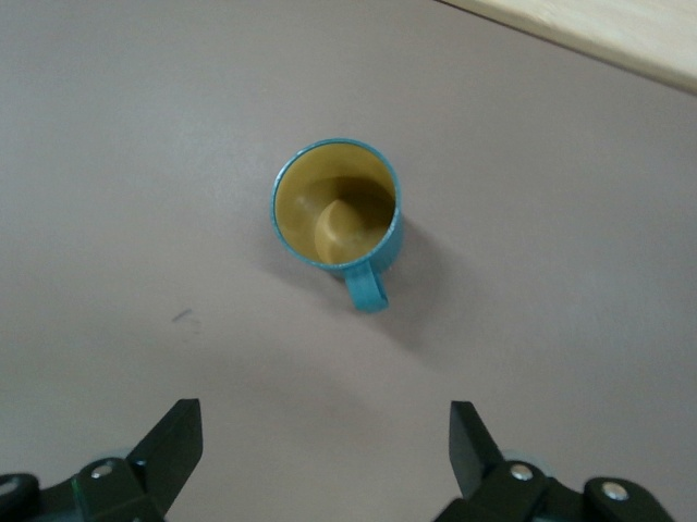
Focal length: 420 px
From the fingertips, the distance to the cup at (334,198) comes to 223 millimetres.
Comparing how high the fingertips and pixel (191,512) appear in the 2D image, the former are higher.
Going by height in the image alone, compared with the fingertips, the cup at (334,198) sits higher.
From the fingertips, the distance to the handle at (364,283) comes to 110 millimetres.
